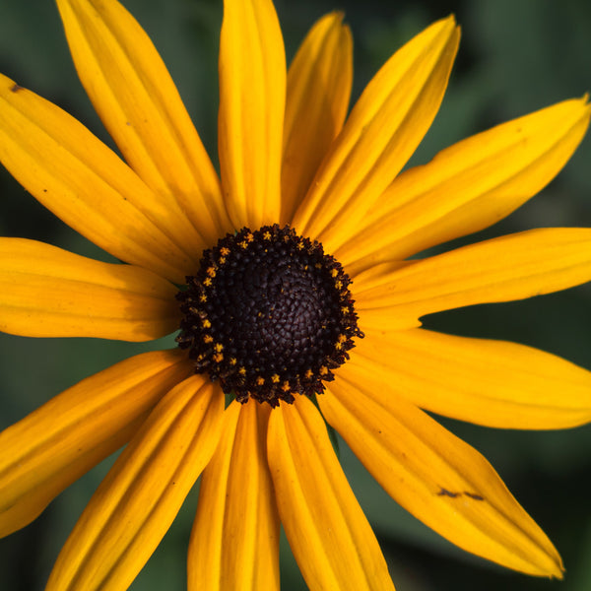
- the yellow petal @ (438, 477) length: 3 cm
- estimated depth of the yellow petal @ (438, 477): 10 cm
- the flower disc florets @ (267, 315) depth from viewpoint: 9 cm
